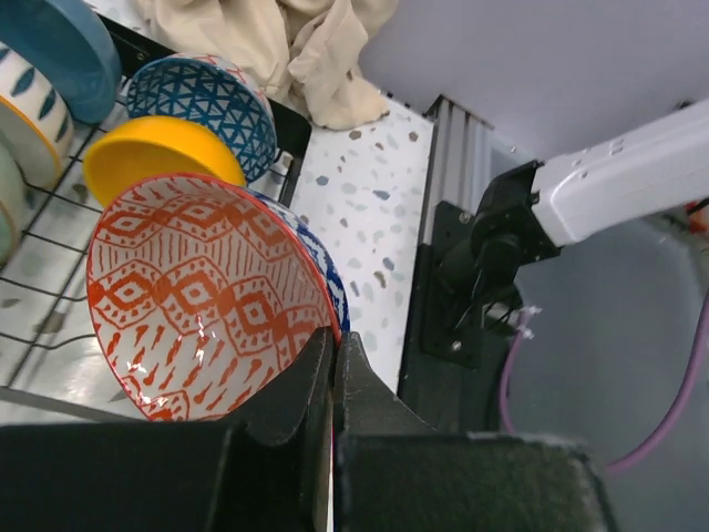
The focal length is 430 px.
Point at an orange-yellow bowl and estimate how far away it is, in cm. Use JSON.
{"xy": [149, 146], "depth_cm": 28.5}
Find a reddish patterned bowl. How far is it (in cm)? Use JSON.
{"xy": [207, 293], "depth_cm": 18.0}
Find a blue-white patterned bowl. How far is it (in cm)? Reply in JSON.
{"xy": [203, 89], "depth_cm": 32.3}
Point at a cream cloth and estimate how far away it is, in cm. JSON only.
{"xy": [279, 49], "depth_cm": 41.9}
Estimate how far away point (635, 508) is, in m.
0.465
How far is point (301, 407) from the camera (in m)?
0.084
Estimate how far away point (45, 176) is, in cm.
28.3
